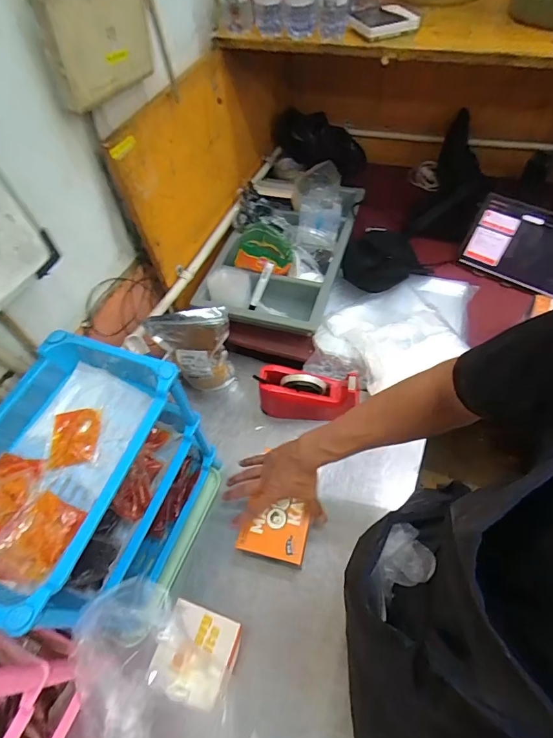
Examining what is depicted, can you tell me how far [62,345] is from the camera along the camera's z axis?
1.802 feet

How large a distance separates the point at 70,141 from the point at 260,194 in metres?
0.498

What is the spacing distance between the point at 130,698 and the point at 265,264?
75.6 centimetres

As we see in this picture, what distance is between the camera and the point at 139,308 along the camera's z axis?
82.8 centimetres

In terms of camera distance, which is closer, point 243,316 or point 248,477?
point 248,477

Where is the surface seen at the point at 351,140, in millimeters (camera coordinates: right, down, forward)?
(241, -736, 1259)

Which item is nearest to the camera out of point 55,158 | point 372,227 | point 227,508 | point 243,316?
point 55,158

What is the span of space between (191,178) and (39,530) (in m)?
0.722

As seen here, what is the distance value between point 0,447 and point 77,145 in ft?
1.515

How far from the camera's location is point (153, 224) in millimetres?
751

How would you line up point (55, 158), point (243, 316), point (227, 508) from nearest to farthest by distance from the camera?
point (55, 158) < point (227, 508) < point (243, 316)

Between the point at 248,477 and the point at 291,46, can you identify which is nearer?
the point at 248,477

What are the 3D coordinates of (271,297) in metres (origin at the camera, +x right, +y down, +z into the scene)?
(-0.011, -0.167, 0.915)

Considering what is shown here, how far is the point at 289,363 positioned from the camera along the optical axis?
91.3 cm

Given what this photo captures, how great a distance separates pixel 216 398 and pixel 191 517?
0.257 m

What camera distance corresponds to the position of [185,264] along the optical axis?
2.934 feet

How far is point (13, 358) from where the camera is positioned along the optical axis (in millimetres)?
588

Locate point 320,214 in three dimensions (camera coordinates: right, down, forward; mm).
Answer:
(108, -381, 967)

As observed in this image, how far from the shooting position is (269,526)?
2.155 feet

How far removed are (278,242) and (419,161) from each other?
60.5 centimetres

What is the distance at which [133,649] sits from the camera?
19.09 inches

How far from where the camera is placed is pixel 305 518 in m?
0.660

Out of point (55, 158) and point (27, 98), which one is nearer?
point (27, 98)
